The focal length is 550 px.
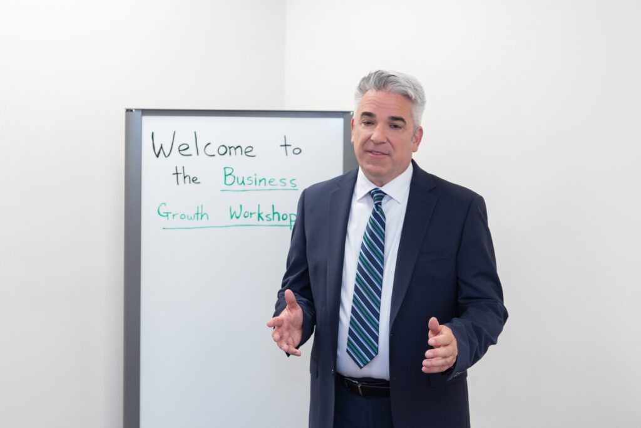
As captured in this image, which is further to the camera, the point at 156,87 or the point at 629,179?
the point at 156,87

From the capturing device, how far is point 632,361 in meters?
1.64

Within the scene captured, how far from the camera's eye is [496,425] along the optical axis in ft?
6.52

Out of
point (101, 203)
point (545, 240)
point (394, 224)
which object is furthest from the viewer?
point (101, 203)

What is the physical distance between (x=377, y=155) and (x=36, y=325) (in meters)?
1.43

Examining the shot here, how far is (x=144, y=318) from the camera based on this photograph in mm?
2010

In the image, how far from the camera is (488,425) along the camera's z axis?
2.01 meters

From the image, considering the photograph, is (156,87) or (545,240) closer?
(545,240)

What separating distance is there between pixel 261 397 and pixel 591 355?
46.0 inches

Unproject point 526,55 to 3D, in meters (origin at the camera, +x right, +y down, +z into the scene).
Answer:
(0.69, -0.53, 1.86)

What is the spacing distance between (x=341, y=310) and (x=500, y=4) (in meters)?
1.22

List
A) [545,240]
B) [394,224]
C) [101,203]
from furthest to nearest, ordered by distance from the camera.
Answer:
[101,203] > [545,240] > [394,224]

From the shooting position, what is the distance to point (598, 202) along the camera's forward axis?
1699 millimetres

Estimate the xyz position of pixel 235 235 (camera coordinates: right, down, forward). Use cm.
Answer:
(-32, 8, 206)

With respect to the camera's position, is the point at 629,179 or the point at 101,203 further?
the point at 101,203

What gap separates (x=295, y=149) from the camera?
2070 millimetres

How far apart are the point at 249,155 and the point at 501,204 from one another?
0.92m

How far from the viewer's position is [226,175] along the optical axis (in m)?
2.04

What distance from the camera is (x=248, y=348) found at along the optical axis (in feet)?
6.89

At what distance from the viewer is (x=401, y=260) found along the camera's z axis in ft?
4.65

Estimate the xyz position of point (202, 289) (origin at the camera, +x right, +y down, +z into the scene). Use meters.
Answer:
(-0.44, 0.28, 2.04)

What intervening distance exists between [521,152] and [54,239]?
1706mm

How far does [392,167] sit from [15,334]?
4.88 feet
